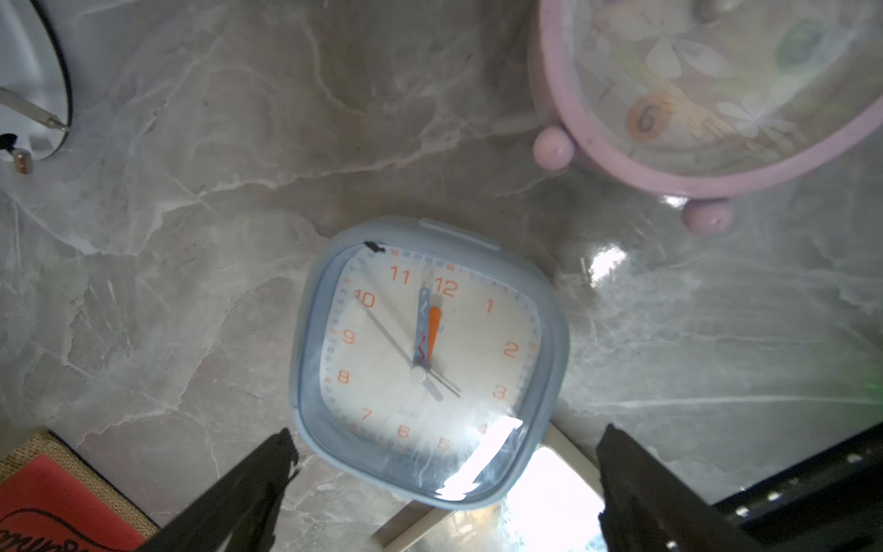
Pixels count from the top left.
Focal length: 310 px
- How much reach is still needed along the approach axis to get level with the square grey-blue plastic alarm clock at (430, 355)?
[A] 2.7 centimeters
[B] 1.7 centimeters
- A
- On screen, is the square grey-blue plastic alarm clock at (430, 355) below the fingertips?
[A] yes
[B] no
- B
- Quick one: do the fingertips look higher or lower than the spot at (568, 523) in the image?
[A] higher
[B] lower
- A
